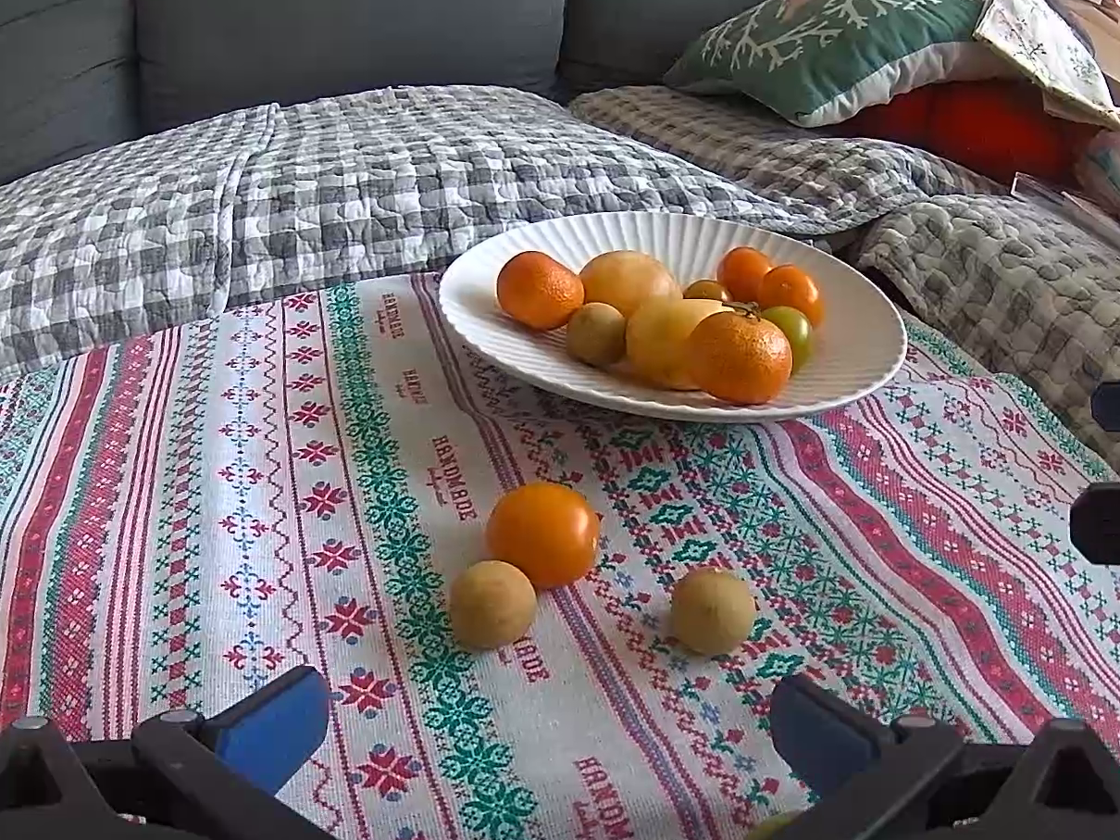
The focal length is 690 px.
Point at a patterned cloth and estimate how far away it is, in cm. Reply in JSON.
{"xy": [119, 533], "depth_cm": 22.5}
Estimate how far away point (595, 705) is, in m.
0.189
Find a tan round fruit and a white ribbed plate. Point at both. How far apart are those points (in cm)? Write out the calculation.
Tan round fruit: at (490, 601), depth ~ 19.4 cm
White ribbed plate: at (860, 337), depth ~ 28.5 cm
Difference in the image plane ~ 19.1 cm
Depth difference = 28.5 - 19.4 = 9.1 cm
Total distance = sqrt(difference in the image plane**2 + depth difference**2) = sqrt(19.1**2 + 9.1**2) = 21.2 cm
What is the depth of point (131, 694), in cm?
17.7
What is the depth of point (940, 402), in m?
0.286
